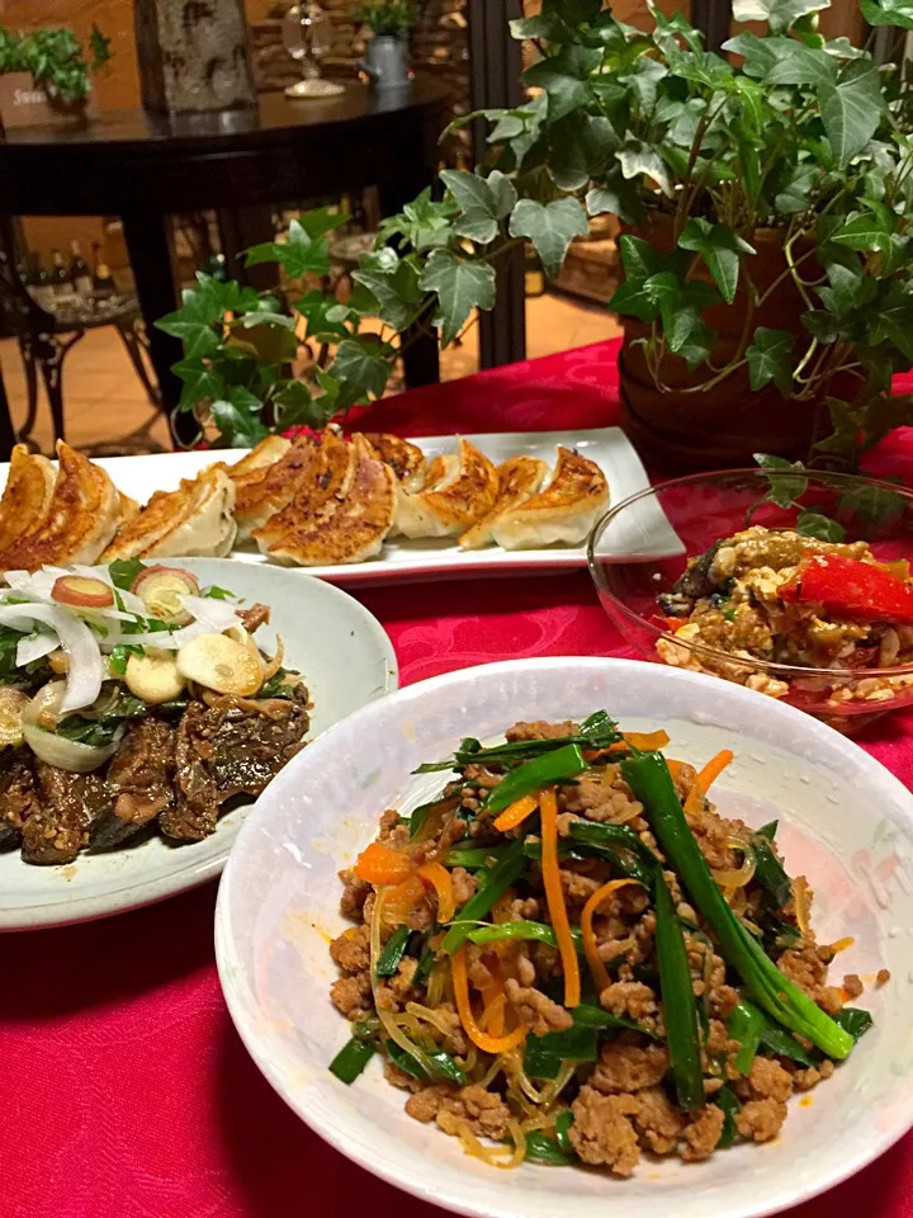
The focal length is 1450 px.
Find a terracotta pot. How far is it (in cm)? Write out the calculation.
Location: (728, 400)
Edges: (680, 468), (781, 235)
Span in the image = sqrt((781 - 680)^2 + (468 - 235)^2) = 254 px
Real span ≈ 12.2 cm
Depth = focal length * real span / span in the image = 1450 * 12.2 / 254 = 69.6 cm
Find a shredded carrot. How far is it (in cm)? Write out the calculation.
Location: (557, 896)
Edges: (547, 787), (572, 1008)
Span in the image = sqrt((572 - 547)^2 + (1008 - 787)^2) = 222 px
Real span ≈ 6.2 cm
Depth = focal length * real span / span in the image = 1450 * 6.2 / 222 = 40.5 cm
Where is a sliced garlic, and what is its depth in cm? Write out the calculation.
Location: (221, 665)
Edges: (179, 651), (261, 678)
Span in the image = sqrt((261 - 179)^2 + (678 - 651)^2) = 86 px
Real span ≈ 3.2 cm
Depth = focal length * real span / span in the image = 1450 * 3.2 / 86 = 54.0 cm
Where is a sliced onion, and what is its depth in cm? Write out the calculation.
Location: (60, 744)
Edges: (28, 706), (95, 769)
Span in the image = sqrt((95 - 28)^2 + (769 - 706)^2) = 92 px
Real span ≈ 3.2 cm
Depth = focal length * real span / span in the image = 1450 * 3.2 / 92 = 50.4 cm
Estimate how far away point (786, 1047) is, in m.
0.398
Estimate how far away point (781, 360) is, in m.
0.638
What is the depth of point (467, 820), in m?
0.432
